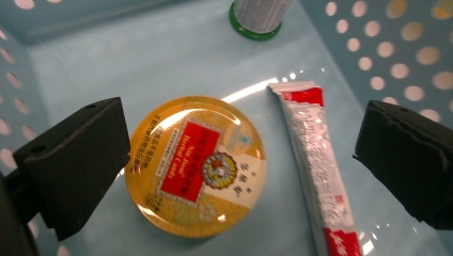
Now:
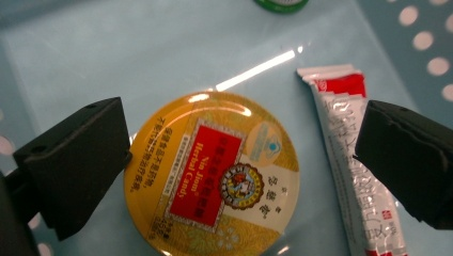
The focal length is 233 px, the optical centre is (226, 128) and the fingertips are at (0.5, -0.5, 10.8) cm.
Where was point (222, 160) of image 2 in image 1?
[204, 149]
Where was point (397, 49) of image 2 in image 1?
[349, 70]
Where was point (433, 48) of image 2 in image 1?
[372, 70]
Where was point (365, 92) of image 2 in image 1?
[323, 102]
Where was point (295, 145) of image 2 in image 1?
[262, 139]
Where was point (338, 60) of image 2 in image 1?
[303, 78]
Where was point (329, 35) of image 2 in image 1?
[297, 58]
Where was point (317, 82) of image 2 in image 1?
[284, 93]
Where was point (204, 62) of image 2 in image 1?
[193, 75]
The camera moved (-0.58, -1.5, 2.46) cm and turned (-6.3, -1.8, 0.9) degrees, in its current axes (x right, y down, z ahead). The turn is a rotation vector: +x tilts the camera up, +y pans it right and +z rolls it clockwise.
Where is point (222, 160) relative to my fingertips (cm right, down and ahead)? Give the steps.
Same point in image 1: (204, 149)
Lens distortion: small
Corrected for the turn = (204, 149) rotated by (6.3, 1.8, -0.9) degrees = (212, 124)
Shift in y = 124 - 160 = -36 px
Pixels from centre = 124 - 128 = -4 px
Depth = (focal length × move down - pixels from centre × move ahead) / shift = (233 × (-1.5) - (-4) × 2.46) / (-36) = (-349.5 - (-9.84)) / (-36) = -339.66 / (-36) = 9.4 cm
Right of the camera = (x - centre x) × depth / focal length = (222 - 226) × 9.4 / 233 = -0.2 cm
Down from the camera = (y - centre y) × depth / focal length = (160 - 128) × 9.4 / 233 = 1.3 cm
Offset = (right, down, depth) - fingertips = (-0.2, 1.3, 9.4) - (0.5, -0.5, 10.8) = (-0.7, 1.8, -1.4) cm
Between the fingers? maybe
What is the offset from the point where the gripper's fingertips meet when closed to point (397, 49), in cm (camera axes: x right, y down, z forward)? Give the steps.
Same point in image 1: (349, 70)
Lens distortion: small
Corrected for the turn = (349, 70) rotated by (6.3, 1.8, -0.9) degrees = (362, 38)
Shift in x = 362 - 397 = -35 px
Pixels from centre = 362 - 226 = 136 px
Depth = (focal length × move right - pixels from centre × move ahead) / shift = (233 × (-0.58) - 136 × 2.46) / (-35) = (-135.14 - 334.56) / (-35) = -469.7 / (-35) = 13.4 cm
Right of the camera ≈ 10.0 cm
Down from the camera ≈ -4.6 cm
Offset = (right, down, depth) - fingertips = (10.0, -4.6, 13.4) - (0.5, -0.5, 10.8) = (9.5, -4.1, 2.6) cm
Between the fingers? no
